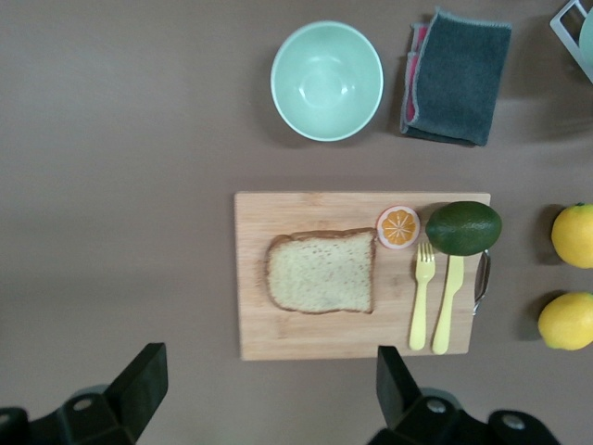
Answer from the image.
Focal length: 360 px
[request] if the yellow fork at <424, 259> stays where it is, does the gripper have to go left to line up with it? Write 1 for yes and 0 for no.
[reply] 0
[request] As pictured, is the cutting board at <274, 334> to the left or the right of the gripper fingers?
[reply] left
[request] If we drive the gripper forward 10 cm, do the fingertips stop short of the point where they'd be even with the cutting board at <274, 334>? Write 1 for yes and 0 for no.
[reply] 1
[request] Assuming the cutting board at <274, 334> stays put, should the yellow fork at <424, 259> be carried down or up in the picture to reach it?
[reply] down
